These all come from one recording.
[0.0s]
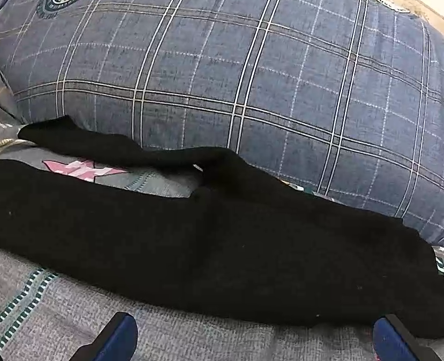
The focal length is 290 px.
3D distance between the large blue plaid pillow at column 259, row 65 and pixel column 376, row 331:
0.41 m
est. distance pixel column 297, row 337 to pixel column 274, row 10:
0.47 m
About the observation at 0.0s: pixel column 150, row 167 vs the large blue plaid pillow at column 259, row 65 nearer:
pixel column 150, row 167
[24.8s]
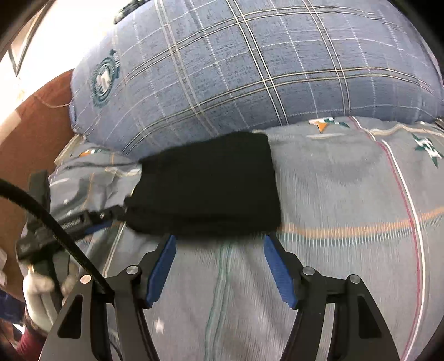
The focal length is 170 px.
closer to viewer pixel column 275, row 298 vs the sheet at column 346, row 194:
pixel column 275, row 298
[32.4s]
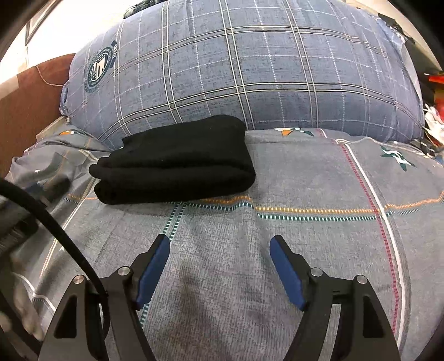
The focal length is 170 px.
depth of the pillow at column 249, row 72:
0.29 m
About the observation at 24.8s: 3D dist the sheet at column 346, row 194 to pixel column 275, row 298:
0.14 m
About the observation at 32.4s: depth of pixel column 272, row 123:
0.35 m
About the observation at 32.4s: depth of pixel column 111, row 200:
0.20 m
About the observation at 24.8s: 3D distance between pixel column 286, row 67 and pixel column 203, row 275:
0.36 m
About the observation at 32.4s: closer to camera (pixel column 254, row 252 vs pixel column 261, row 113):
pixel column 254, row 252
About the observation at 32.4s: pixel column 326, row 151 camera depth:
0.22 m
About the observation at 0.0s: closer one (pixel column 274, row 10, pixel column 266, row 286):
pixel column 266, row 286
